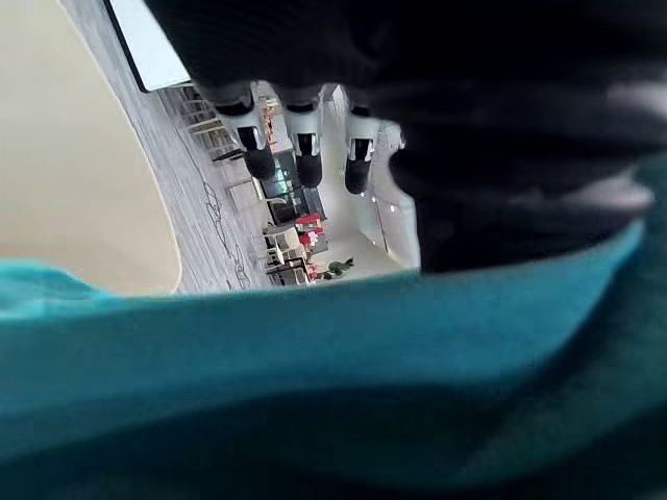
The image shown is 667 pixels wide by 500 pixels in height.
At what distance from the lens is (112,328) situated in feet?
0.21

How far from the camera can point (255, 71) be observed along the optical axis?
8.9 centimetres

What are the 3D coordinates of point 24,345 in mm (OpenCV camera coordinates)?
(-66, 18, 65)

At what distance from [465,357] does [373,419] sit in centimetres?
1.9

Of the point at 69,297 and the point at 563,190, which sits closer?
the point at 563,190

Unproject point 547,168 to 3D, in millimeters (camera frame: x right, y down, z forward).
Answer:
(33, -15, 50)

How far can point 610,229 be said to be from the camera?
0.05 meters

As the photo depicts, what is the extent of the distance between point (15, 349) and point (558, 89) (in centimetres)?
10.9

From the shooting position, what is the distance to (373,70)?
0.170 ft

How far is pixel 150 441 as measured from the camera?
57mm

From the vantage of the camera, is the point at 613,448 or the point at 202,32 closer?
the point at 613,448

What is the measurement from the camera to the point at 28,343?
0.07 meters

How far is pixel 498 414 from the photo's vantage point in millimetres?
53

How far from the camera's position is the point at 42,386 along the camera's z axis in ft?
0.20

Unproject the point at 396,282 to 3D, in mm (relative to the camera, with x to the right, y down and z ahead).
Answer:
(10, 4, 58)

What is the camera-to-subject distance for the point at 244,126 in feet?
0.51

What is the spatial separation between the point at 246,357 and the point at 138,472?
0.090 feet

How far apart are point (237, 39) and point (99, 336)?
0.252 feet

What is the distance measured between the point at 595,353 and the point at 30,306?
0.13 metres

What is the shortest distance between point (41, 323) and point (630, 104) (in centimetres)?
11.4
